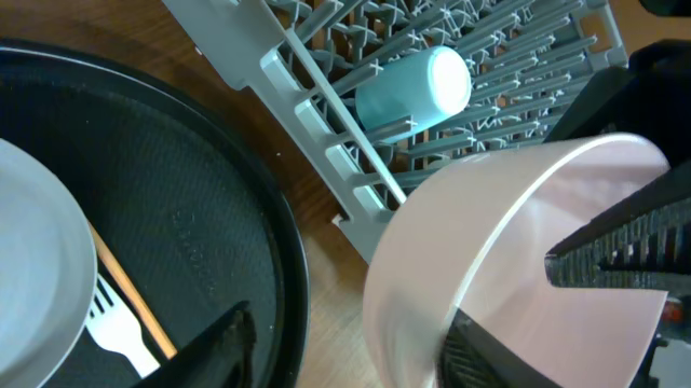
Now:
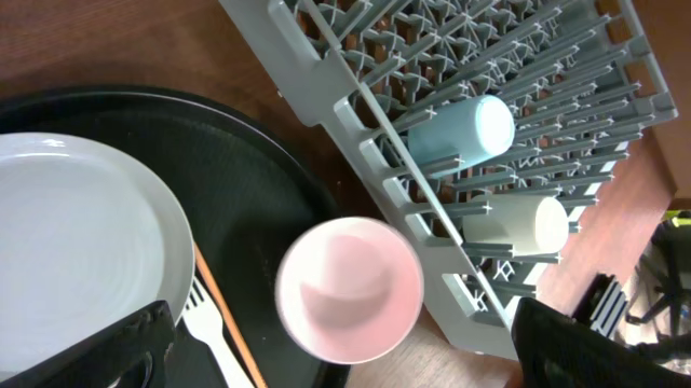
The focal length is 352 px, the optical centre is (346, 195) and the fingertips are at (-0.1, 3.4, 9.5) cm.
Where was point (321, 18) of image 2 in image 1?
out of view
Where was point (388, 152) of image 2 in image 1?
[332, 116]
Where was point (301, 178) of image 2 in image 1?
[230, 150]
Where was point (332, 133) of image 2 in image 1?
[262, 96]
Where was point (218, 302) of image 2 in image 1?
[134, 303]
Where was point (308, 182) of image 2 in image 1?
[239, 155]
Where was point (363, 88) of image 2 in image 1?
[291, 38]
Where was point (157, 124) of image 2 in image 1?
[37, 89]
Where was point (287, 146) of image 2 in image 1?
[210, 113]
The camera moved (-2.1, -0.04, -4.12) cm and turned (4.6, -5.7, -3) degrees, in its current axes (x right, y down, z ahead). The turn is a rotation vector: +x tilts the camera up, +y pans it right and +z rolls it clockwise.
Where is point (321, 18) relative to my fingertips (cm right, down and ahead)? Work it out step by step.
Same point in image 1: out of view, so can't triangulate
Depth: about 26.4 cm
Right of the camera = (x - centre x) * depth / focal length = (321 - 346) * 26.4 / 352 = -1.9 cm
Down from the camera = (y - centre y) * depth / focal length = (18 - 195) * 26.4 / 352 = -13.3 cm
From the fingertips = (right, down, depth) - fingertips = (-1.9, -13.3, 26.4) - (-0.1, 3.4, 9.5) = (-1.8, -16.7, 16.9) cm
Would the fingertips close on that exact spot? no
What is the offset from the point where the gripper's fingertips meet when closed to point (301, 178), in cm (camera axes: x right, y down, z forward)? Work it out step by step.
Same point in image 1: (230, 150)
Lens distortion: small
Without the rotation = (230, 150) rotated by (-4.6, 5.7, 3) degrees = (270, 174)
Disparity in x = 270 - 301 = -31 px
Pixels from centre = 270 - 346 = -76 px
Depth = (focal length * move right - pixels from centre * move ahead) / disparity = (352 * (-2.1) - (-76) * (-4.12)) / (-31) = (-739.2 - 313.12) / (-31) = -1052.32 / (-31) = 33.9 cm
Right of the camera = (x - centre x) * depth / focal length = (301 - 346) * 33.9 / 352 = -4.3 cm
Down from the camera = (y - centre y) * depth / focal length = (178 - 195) * 33.9 / 352 = -1.6 cm
From the fingertips = (right, down, depth) - fingertips = (-4.3, -1.6, 33.9) - (-0.1, 3.4, 9.5) = (-4.2, -5.0, 24.4) cm
Would the fingertips close on that exact spot? no
